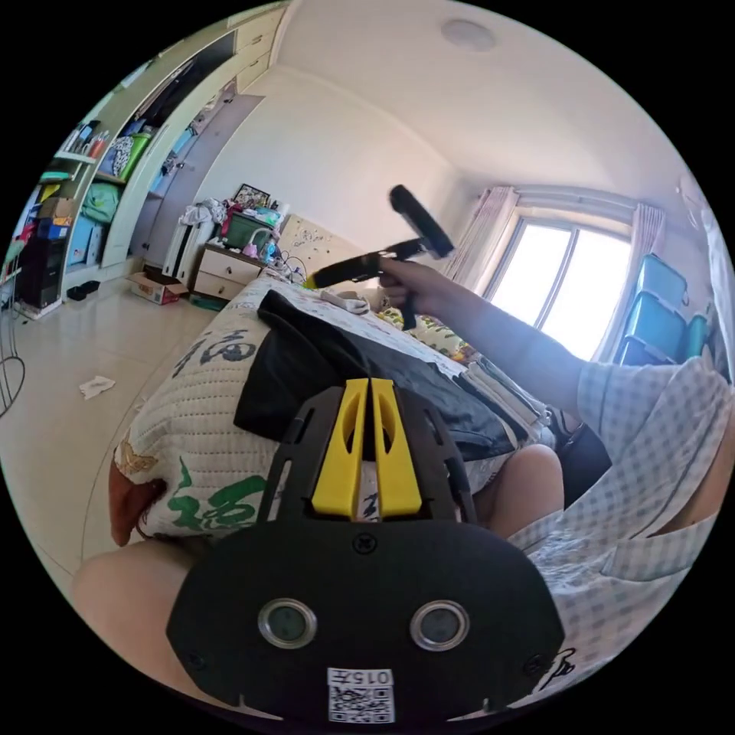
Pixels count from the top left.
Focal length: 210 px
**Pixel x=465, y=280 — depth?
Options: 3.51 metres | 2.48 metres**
2.48 metres

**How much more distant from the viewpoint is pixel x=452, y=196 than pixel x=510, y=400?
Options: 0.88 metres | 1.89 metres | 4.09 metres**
1.89 metres

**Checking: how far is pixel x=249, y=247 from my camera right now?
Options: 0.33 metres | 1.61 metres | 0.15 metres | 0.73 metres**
1.61 metres

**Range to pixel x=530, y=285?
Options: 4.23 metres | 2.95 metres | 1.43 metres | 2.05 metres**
2.05 metres

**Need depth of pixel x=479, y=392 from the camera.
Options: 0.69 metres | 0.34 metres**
0.69 metres

